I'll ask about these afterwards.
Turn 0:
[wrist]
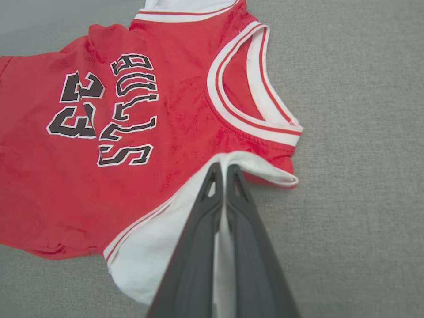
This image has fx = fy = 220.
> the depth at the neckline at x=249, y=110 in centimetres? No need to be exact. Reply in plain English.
I'd estimate 22cm.
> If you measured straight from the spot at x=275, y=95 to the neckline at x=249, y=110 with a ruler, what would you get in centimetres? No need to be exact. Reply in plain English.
Somewhere around 3cm.
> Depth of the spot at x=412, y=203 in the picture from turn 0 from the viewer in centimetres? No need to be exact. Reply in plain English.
16cm from the camera.
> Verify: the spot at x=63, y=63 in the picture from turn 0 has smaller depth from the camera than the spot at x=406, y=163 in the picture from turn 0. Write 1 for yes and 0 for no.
0
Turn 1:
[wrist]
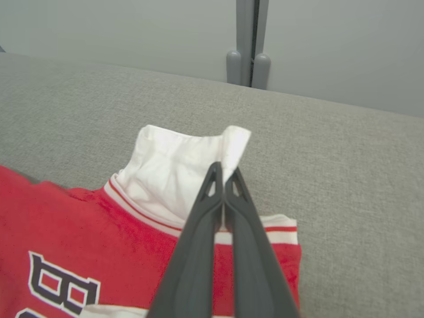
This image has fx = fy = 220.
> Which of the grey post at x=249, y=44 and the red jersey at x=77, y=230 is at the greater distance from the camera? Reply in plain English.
The grey post sits farther back.
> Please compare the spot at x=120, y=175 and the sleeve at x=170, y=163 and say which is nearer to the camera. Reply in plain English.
The sleeve at x=170, y=163, it seems.
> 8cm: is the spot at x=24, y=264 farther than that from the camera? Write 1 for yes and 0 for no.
1
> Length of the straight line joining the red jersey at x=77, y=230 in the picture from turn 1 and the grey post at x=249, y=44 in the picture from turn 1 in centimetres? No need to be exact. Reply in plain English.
Roughly 49cm in a straight line.
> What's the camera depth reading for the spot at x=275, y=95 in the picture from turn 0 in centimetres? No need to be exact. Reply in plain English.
It's about 21cm away.
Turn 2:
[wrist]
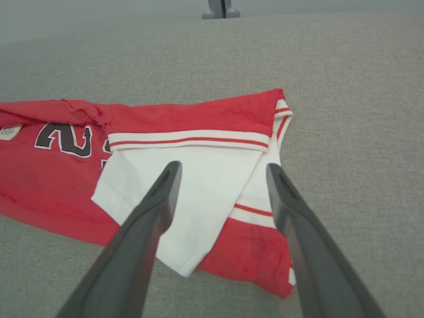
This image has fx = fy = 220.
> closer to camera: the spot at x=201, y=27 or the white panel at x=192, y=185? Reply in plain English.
That would be the white panel at x=192, y=185.
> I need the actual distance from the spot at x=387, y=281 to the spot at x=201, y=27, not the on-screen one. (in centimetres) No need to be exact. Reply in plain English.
My estimate is 40cm.
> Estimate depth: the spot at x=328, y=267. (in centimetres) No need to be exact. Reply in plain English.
Approximately 6cm.
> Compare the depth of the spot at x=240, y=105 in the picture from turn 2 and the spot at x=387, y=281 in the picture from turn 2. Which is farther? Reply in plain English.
It's the spot at x=240, y=105 in the picture from turn 2.
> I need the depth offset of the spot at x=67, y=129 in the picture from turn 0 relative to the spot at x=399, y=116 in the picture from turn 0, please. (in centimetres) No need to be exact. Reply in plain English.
The spot at x=67, y=129 in the picture from turn 0 is 8cm farther back.
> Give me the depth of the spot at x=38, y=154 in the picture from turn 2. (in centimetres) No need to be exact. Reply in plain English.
Its depth is about 23cm.
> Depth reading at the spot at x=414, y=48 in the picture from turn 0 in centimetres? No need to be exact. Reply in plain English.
21cm or so.
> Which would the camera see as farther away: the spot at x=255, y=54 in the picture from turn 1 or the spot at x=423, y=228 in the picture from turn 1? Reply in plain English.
The spot at x=255, y=54 in the picture from turn 1 is the farther one.
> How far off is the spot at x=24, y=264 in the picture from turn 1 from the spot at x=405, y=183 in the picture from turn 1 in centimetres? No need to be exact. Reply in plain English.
I'd say 33cm.
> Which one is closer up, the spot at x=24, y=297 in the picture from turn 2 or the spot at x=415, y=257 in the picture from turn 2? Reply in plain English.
The spot at x=415, y=257 in the picture from turn 2 is closer.
